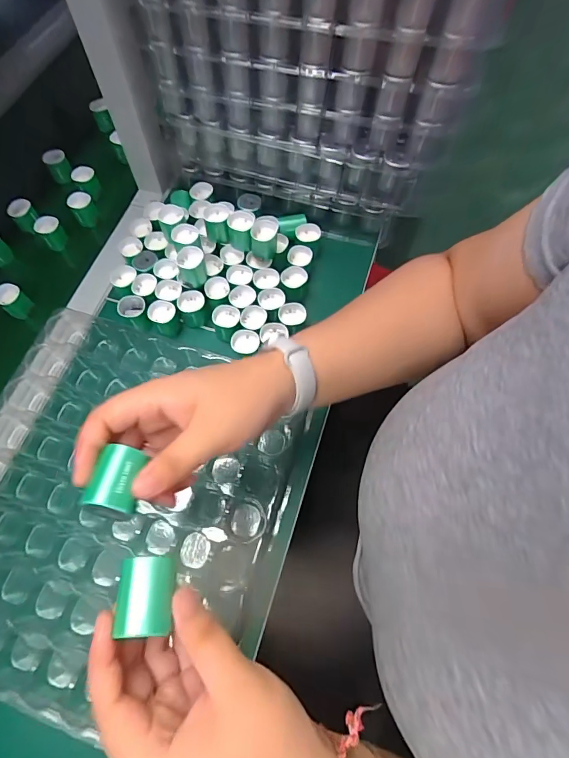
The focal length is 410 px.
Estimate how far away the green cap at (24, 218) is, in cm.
54.9
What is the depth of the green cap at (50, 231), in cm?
53.6
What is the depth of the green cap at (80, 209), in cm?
55.2
